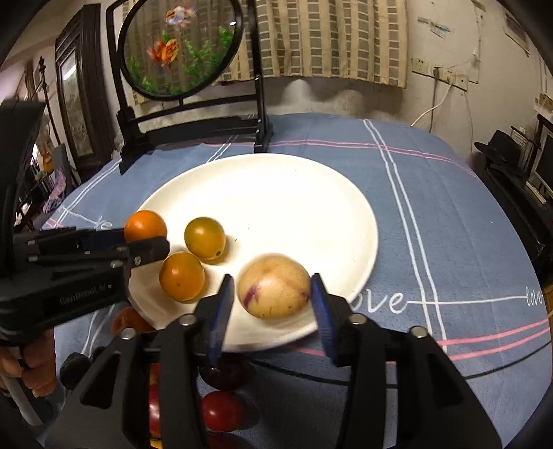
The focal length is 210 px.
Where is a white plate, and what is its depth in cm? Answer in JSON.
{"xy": [292, 206], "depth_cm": 24.0}
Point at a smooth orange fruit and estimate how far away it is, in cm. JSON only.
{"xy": [181, 275], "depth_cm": 14.5}
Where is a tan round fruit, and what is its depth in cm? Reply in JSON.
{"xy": [273, 286], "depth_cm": 9.8}
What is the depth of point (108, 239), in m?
0.134
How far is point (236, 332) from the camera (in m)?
0.136
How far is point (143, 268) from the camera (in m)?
0.171
